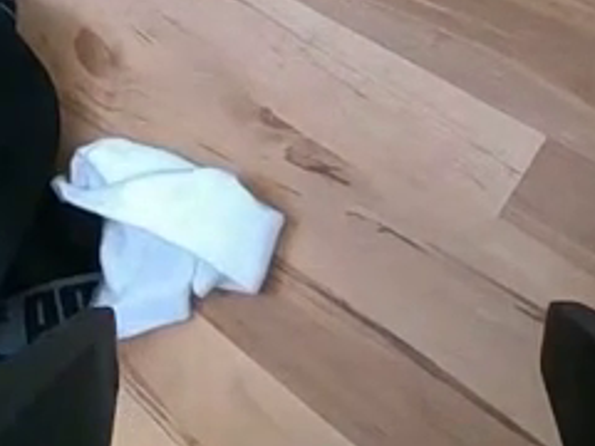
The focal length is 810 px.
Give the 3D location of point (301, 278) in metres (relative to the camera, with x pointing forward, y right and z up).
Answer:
(0.322, 0.001, -0.022)

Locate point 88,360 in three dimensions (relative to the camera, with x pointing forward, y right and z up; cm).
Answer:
(9.0, -2.4, -1.5)

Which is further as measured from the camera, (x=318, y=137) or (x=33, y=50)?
(x=33, y=50)

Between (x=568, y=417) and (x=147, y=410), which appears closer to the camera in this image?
(x=568, y=417)

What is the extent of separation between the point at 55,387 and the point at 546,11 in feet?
0.808

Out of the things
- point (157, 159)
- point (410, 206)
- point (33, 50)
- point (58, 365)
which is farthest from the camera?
point (33, 50)

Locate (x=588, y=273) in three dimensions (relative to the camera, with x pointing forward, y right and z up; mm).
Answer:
(271, 97, -17)

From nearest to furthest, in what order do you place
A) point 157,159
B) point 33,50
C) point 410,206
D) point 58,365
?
point 58,365, point 410,206, point 157,159, point 33,50

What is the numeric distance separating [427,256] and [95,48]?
0.628 ft

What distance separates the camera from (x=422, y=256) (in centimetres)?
29.9

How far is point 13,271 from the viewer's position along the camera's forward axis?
338 millimetres

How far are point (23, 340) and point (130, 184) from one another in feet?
0.277

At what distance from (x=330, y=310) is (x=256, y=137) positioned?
0.078 meters

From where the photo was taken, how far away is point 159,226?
0.323 meters

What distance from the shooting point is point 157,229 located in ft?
1.062

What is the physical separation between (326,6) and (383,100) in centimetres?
4.7

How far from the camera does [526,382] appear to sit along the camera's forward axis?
0.280m

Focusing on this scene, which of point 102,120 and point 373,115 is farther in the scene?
point 102,120

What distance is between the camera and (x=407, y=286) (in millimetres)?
301

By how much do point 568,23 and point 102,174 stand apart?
0.656ft

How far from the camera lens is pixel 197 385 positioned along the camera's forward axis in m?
0.344

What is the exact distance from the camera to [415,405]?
29.8cm

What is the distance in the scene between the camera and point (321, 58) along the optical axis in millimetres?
322
